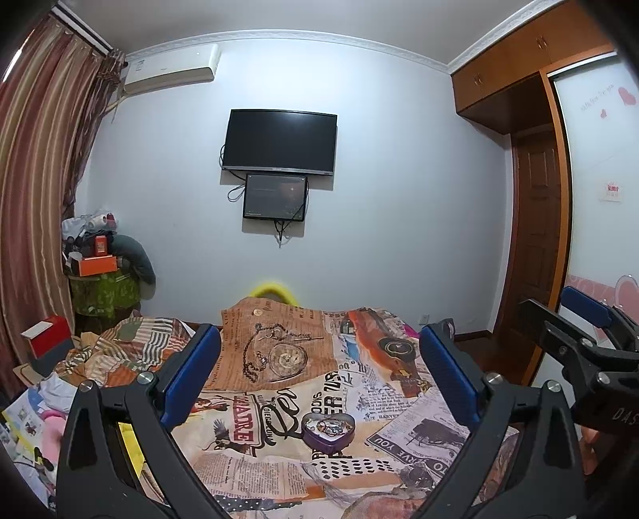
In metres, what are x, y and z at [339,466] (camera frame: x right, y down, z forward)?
(0.031, 0.337, 0.286)

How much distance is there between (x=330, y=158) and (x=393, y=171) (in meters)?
0.48

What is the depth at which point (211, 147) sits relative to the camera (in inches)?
57.55

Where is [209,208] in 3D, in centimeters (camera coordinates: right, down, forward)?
(-75.4, -32.7, 152.3)

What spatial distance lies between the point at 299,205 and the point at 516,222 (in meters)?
1.92

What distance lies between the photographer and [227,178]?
151.4 centimetres

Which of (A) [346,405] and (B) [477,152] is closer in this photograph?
(A) [346,405]

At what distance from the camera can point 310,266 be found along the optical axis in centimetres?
166.7

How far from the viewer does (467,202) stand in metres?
1.76

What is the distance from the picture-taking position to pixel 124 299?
1260 millimetres

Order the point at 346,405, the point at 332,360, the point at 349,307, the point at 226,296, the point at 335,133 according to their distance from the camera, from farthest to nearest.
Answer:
the point at 349,307 > the point at 226,296 > the point at 335,133 > the point at 332,360 > the point at 346,405

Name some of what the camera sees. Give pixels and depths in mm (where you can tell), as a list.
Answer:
- black television [280,142]: 1459 mm
- smaller screen [276,197]: 1503 mm
- red box [48,335]
- printed bedspread [419,431]: 368 mm
- heart-shaped tin [328,429]: 372 mm

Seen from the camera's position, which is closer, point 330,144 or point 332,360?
point 332,360

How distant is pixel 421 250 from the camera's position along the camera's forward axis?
1.76m

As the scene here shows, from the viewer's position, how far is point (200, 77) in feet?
4.32

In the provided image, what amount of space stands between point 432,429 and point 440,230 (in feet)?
5.45

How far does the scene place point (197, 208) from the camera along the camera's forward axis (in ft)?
4.95

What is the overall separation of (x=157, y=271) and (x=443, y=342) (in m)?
1.89
